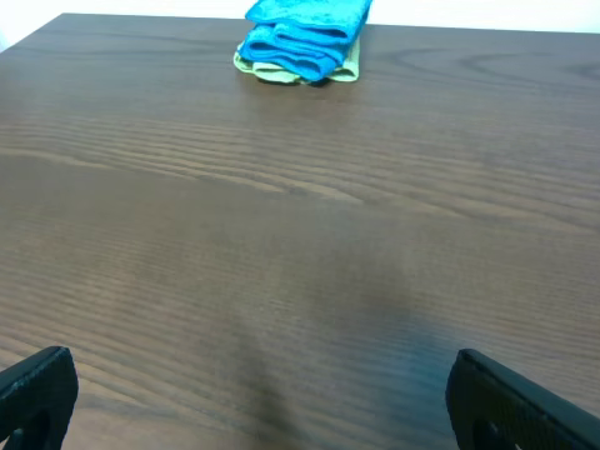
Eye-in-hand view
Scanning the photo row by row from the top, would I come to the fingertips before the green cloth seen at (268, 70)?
no
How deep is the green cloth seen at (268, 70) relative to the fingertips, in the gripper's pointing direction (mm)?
395 millimeters
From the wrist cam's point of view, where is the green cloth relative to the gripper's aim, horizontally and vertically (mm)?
10 millimeters right, then 30 millimeters up
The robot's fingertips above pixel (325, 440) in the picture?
yes
